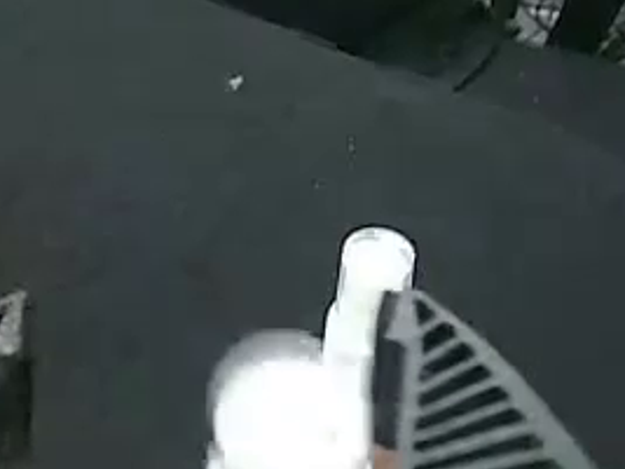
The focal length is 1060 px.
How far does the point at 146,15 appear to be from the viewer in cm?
57.8

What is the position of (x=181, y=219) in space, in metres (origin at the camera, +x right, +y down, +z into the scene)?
(-0.057, -0.006, 0.464)

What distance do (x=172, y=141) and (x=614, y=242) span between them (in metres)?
0.20

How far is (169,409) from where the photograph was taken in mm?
394

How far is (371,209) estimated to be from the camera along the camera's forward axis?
0.48 metres

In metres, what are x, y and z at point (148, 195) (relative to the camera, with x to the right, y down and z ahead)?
(-0.073, -0.017, 0.474)

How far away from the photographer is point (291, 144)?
506 mm

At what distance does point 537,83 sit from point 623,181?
0.50 meters

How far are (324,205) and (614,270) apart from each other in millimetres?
120

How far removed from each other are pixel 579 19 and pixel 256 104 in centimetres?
58.2

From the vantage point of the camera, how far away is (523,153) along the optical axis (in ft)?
1.68

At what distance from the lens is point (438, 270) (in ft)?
1.50

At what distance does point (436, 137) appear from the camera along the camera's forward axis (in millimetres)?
516

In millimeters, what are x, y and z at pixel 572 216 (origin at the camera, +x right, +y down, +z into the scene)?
(110, -9, 485)

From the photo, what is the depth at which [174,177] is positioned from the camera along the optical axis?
484 mm

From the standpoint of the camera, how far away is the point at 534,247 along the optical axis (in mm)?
471

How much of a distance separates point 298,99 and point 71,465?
0.23m

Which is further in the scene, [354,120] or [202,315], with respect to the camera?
[354,120]

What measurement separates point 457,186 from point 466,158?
0.069 ft
